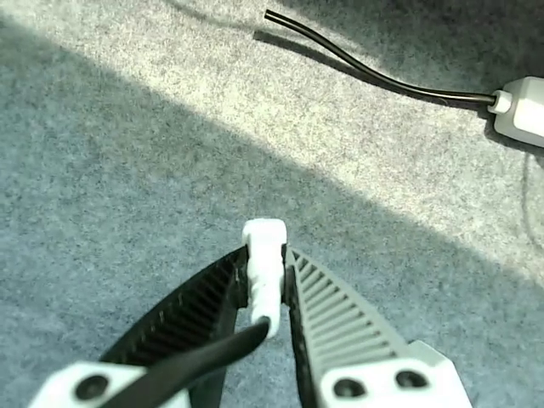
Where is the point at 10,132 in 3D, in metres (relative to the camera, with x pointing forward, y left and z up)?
(0.175, 0.119, 0.033)

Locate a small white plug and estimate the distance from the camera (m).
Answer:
(264,235), 0.131 m

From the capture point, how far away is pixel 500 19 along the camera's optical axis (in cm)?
20.6

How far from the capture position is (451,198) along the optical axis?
206mm

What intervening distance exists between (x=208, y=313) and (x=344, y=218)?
114mm

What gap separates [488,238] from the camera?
21.1 centimetres

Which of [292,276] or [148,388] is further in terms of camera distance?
[292,276]

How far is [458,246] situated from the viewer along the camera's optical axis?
0.683 feet

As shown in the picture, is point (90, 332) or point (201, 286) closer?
point (201, 286)

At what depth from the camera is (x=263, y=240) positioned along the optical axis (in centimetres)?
12.9

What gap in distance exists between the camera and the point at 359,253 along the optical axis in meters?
0.200

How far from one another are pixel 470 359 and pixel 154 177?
7.67 inches

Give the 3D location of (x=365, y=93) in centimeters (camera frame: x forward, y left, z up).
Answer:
(19.7, -4.8, 5.7)

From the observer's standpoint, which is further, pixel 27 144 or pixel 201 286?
pixel 27 144

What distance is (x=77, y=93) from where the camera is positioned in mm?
178

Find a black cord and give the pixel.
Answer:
(365, 70)

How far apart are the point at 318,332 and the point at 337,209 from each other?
0.113 metres

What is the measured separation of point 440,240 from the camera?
0.206 m

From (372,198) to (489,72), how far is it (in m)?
0.093
